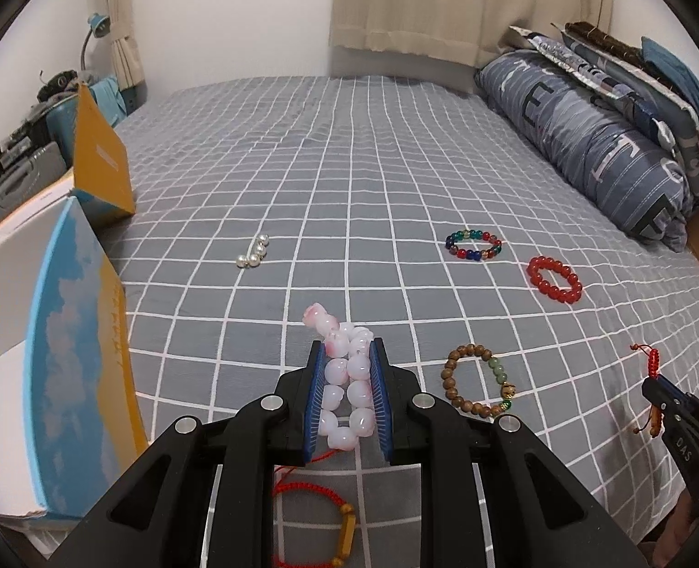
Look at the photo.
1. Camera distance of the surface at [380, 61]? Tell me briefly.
82.9 cm or so.
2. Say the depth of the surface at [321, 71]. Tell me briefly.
About 85.9 cm from the camera.
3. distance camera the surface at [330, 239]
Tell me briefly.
That's 29.5 cm.
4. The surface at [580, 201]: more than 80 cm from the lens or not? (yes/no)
no
